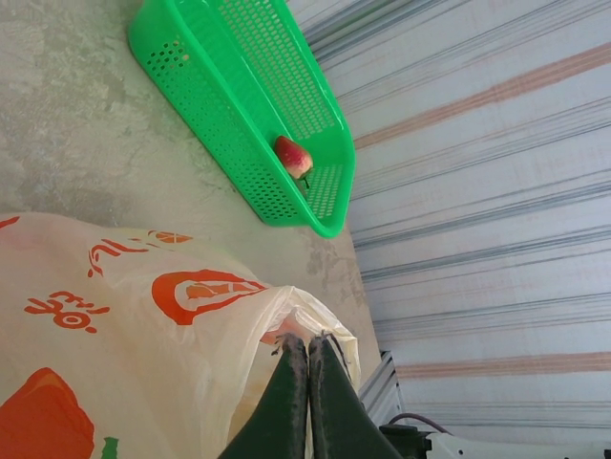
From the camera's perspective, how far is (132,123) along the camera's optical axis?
37.9 cm

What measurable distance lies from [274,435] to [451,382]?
2.797 feet

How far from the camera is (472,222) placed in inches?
29.43

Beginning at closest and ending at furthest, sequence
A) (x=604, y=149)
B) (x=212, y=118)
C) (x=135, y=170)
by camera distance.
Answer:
(x=135, y=170), (x=212, y=118), (x=604, y=149)

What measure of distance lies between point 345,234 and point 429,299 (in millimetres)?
231

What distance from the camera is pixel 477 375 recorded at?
761 mm

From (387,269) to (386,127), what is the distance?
0.31 metres

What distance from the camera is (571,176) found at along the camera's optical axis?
66.4cm

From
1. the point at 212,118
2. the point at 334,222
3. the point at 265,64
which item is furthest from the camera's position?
the point at 265,64

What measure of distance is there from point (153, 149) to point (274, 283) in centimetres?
24.0

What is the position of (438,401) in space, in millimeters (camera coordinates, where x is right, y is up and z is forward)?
(298, -377, 802)

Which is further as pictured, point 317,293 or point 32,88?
point 317,293

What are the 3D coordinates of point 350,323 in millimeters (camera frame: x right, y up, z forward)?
(94, -183, 708)

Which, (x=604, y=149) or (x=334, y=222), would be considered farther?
(x=604, y=149)

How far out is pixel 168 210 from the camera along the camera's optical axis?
39.4 centimetres

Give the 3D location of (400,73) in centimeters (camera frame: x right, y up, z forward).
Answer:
(21.2, 32.9, 79.3)

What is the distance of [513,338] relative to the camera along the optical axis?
0.72 meters

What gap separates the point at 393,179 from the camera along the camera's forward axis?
816mm

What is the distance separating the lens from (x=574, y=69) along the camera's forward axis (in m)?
0.65

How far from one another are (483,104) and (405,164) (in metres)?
0.19

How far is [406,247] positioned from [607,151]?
1.280ft

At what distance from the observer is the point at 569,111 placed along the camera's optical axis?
660 millimetres
